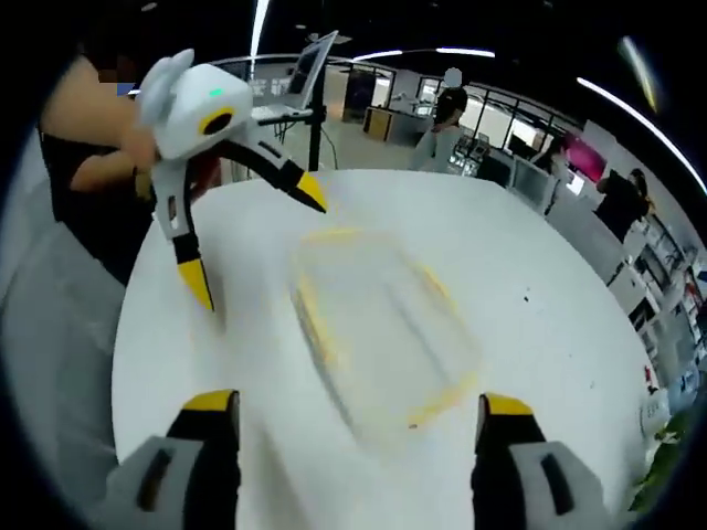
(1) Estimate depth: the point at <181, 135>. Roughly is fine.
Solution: It's roughly 10 cm from the lens.
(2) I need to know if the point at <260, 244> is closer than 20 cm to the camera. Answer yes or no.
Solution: No
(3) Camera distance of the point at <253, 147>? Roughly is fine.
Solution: 17 cm from the camera.
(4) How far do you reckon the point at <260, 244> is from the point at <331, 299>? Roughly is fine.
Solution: It comes to 14 cm.
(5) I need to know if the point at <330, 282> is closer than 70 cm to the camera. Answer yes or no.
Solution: Yes
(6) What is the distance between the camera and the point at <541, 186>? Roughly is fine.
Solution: It's roughly 107 cm from the lens.
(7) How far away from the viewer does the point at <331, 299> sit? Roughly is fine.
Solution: It's about 26 cm away.
